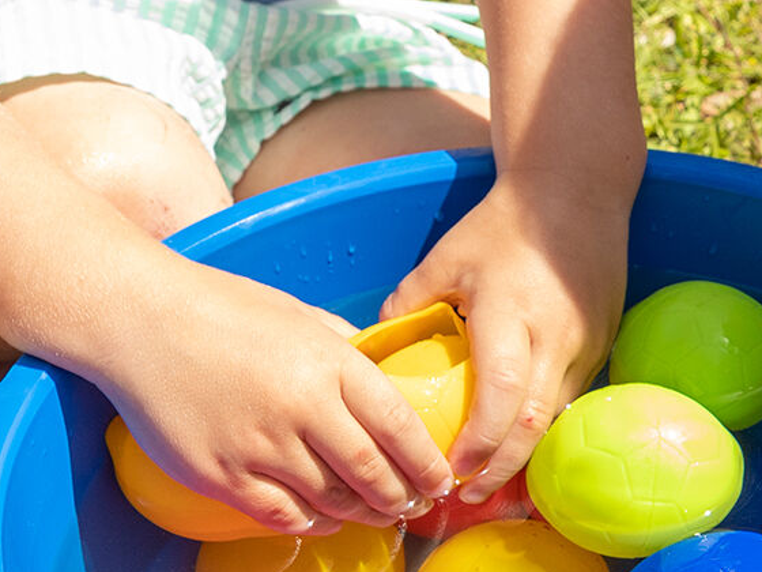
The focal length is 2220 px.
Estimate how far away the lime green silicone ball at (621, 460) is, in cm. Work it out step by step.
Opposite edges: (526, 471), (744, 471)
Actual size ~ 6.4 cm
Size in the image = 744 - 526 = 218 px
Distance from the camera = focal length * actual size / size in the image = 2220 * 6.4 / 218 = 65.2 cm
